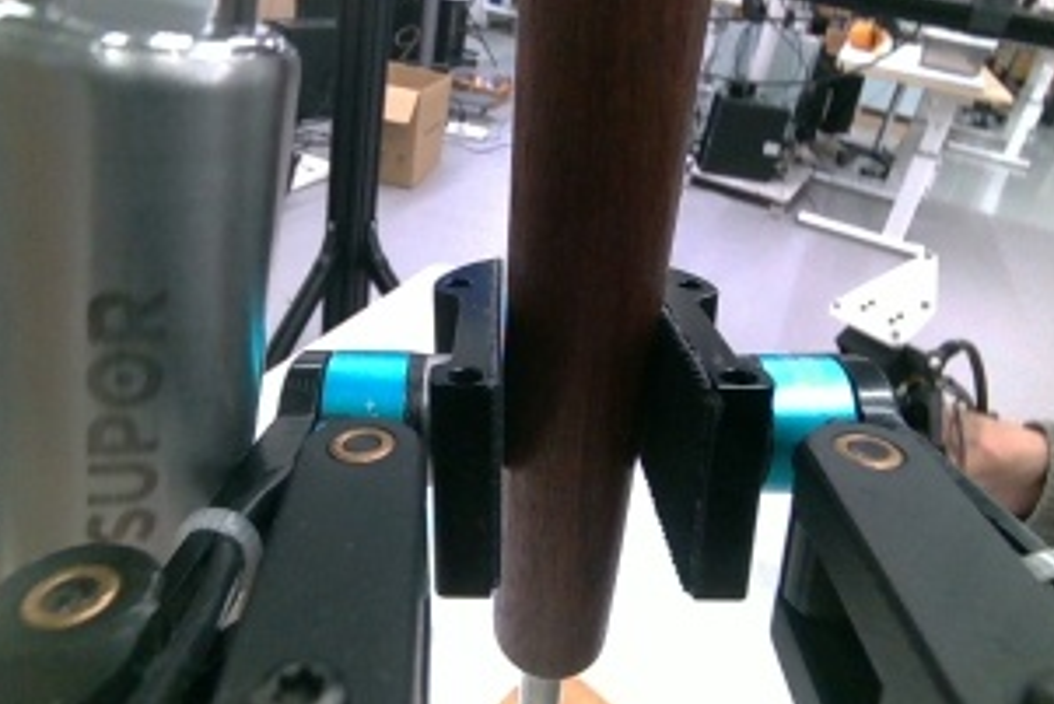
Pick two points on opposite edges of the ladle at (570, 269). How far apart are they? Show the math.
Real span ≈ 1.8 cm
Edges: (511, 265), (664, 277)
Apparent span = √((664 − 511)² + (277 − 265)²) = 153 px
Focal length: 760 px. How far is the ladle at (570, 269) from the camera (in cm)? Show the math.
Distance = focal length × real span ÷ apparent span = 760 × 1.8 ÷ 153 = 8.9 cm
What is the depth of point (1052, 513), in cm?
46.2
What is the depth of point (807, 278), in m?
2.695
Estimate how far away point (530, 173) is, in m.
0.085
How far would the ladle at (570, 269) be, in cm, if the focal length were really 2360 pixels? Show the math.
Distance = focal length × real span ÷ apparent span = 2360 × 1.8 ÷ 153 = 27.8 cm
